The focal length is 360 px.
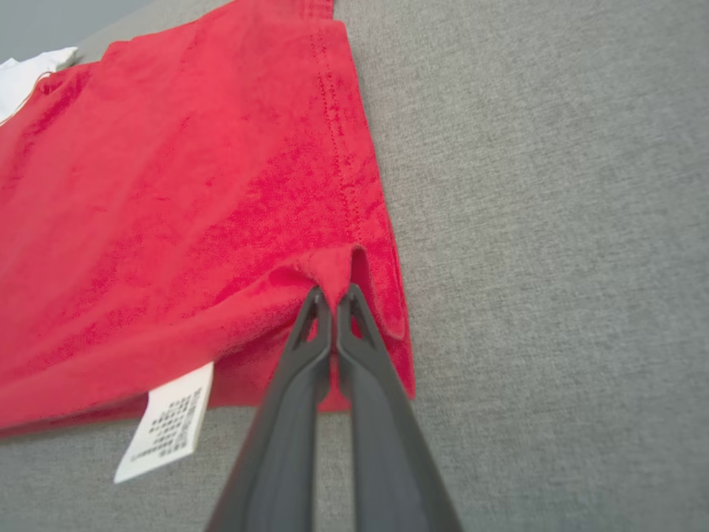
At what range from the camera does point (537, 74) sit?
0.528ft

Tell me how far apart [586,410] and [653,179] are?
0.269ft

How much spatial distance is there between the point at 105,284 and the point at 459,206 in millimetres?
174

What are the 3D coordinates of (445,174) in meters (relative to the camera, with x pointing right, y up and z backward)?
(0.037, 0.037, -0.153)

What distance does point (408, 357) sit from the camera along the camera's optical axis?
12.9 centimetres

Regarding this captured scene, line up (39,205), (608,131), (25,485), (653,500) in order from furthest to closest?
(39,205) > (25,485) > (608,131) > (653,500)

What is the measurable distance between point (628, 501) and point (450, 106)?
0.505 feet

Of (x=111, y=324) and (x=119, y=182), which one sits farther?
(x=119, y=182)

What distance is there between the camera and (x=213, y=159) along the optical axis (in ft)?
0.601

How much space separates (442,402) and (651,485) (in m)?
0.062

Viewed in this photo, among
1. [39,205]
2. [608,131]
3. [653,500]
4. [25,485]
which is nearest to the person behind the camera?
[653,500]

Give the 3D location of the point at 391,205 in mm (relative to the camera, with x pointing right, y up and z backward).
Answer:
(15, 25, -154)

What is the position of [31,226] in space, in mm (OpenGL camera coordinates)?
(-205, 25, -212)

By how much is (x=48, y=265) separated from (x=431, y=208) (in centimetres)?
21.3

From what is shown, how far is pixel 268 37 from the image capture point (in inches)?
7.34

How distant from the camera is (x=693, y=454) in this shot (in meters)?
0.109

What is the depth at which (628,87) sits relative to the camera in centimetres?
14.8

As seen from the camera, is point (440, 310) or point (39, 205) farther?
point (39, 205)

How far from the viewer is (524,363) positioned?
12.4cm

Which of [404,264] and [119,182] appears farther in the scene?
[119,182]

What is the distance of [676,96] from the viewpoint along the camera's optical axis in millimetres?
142

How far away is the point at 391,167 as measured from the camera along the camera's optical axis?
0.529 ft

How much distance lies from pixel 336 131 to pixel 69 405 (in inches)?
6.92
